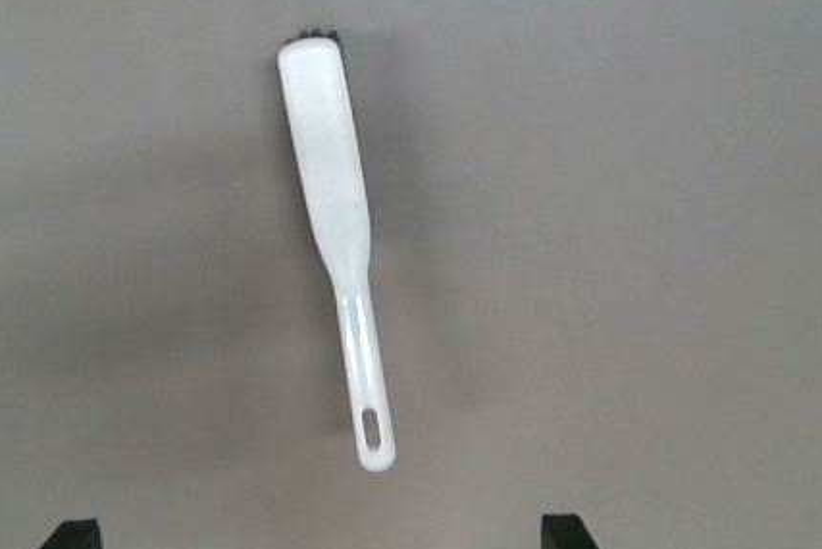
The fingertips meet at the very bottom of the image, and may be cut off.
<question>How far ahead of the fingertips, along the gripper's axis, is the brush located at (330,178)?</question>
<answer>329 mm in the pointing direction.</answer>
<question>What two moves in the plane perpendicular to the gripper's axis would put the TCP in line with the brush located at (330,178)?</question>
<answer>It's 13 mm left and 73 mm up.</answer>
